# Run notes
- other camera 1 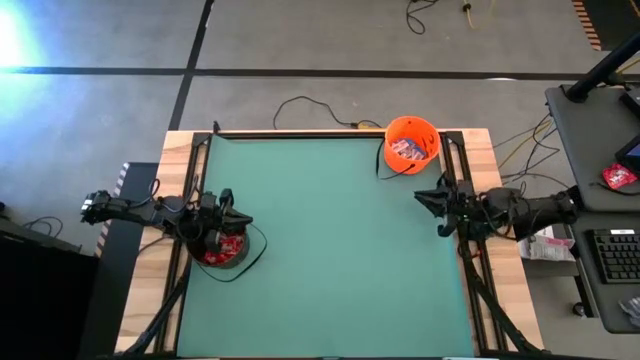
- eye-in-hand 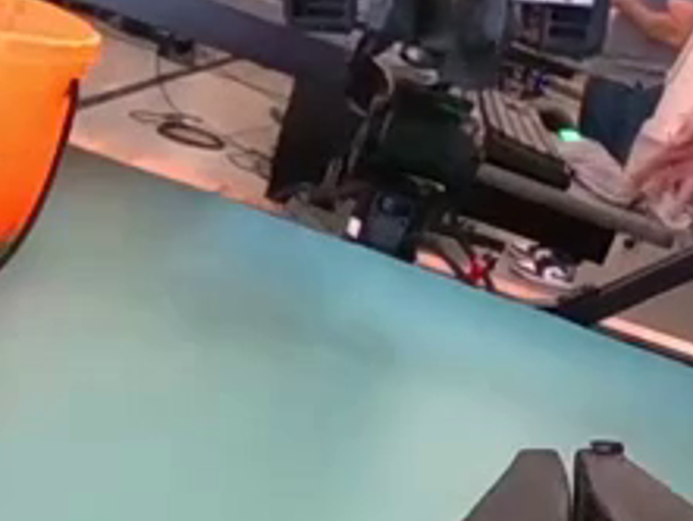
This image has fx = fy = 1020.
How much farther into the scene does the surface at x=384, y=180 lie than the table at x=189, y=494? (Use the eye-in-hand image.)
12.1 in.
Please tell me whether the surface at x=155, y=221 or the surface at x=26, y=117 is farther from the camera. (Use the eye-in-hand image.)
The surface at x=155, y=221.
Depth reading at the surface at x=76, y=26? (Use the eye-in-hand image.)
25.8 in.
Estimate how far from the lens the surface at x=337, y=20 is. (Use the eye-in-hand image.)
24.4 in.
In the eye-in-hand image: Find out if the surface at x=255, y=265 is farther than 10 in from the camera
Yes.
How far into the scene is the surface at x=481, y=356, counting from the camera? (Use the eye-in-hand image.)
28.6 in.
